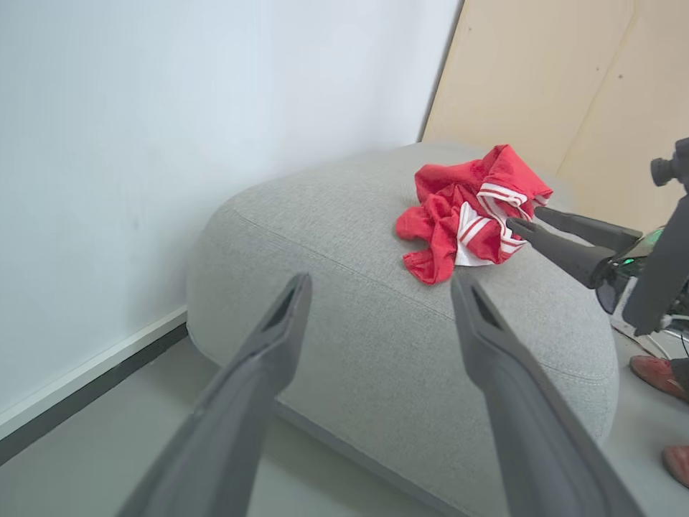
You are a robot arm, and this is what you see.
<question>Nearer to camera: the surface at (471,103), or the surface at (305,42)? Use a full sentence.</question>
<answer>Of the surface at (471,103) and the surface at (305,42), the shallower in depth is the surface at (305,42).</answer>
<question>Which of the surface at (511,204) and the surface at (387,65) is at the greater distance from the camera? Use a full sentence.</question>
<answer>Between the surface at (387,65) and the surface at (511,204), the one that lies farther from the camera is the surface at (387,65).</answer>
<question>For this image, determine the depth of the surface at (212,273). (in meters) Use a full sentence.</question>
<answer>In this image, the depth of the surface at (212,273) is roughly 0.471 m.</answer>
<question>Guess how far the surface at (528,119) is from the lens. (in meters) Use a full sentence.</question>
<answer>The camera sees the surface at (528,119) at a depth of 1.146 m.</answer>
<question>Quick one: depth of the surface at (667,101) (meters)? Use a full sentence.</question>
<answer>The surface at (667,101) appears at a camera distance of 0.914 m.</answer>
